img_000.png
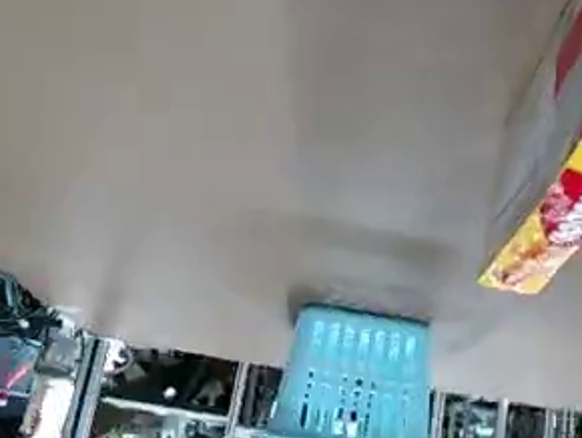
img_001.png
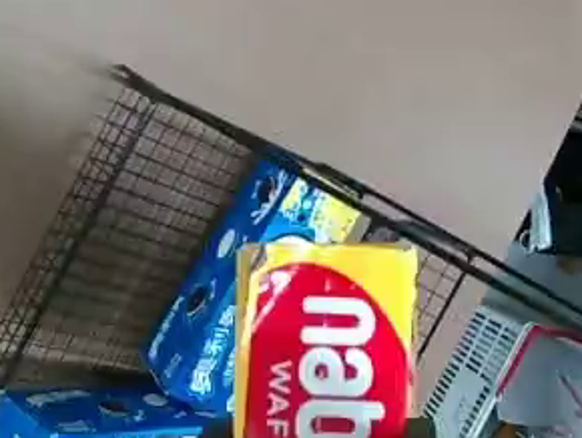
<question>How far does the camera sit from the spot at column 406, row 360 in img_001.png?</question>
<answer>Measured from the camera, the spot at column 406, row 360 in img_001.png is 0.143 metres away.</answer>
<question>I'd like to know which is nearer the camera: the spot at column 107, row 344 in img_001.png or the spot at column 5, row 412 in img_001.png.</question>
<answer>Of the spot at column 5, row 412 in img_001.png and the spot at column 107, row 344 in img_001.png, the one nearer the lens is the spot at column 5, row 412 in img_001.png.</answer>
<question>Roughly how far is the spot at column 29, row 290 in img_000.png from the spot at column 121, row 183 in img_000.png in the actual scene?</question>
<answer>The 3D distance between the spot at column 29, row 290 in img_000.png and the spot at column 121, row 183 in img_000.png comes to 0.646 metres.</answer>
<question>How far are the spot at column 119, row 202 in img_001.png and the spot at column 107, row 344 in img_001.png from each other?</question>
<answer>The straight-line distance between the spot at column 119, row 202 in img_001.png and the spot at column 107, row 344 in img_001.png is 0.104 metres.</answer>
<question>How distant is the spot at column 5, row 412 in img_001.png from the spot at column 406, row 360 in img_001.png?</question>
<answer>The segment joining the spot at column 406, row 360 in img_001.png and the spot at column 5, row 412 in img_001.png has a length of 0.370 metres.</answer>
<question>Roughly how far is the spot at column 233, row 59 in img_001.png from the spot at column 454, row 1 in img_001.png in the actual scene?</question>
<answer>distance from the spot at column 233, row 59 in img_001.png to the spot at column 454, row 1 in img_001.png is roughly 0.194 metres</answer>
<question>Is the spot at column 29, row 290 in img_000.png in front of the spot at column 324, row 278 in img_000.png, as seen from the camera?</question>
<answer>no</answer>
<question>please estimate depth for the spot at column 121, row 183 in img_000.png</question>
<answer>The z-distance from the camera to the spot at column 121, row 183 in img_000.png is 0.658 metres.</answer>
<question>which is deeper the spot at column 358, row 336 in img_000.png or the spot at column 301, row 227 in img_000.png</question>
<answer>Of the spot at column 358, row 336 in img_000.png and the spot at column 301, row 227 in img_000.png, the one sitting further away is the spot at column 358, row 336 in img_000.png.</answer>
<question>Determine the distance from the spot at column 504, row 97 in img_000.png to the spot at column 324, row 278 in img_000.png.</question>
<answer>The spot at column 324, row 278 in img_000.png lies at a distance from the spot at column 504, row 97 in img_000.png of about 0.470 metres.</answer>
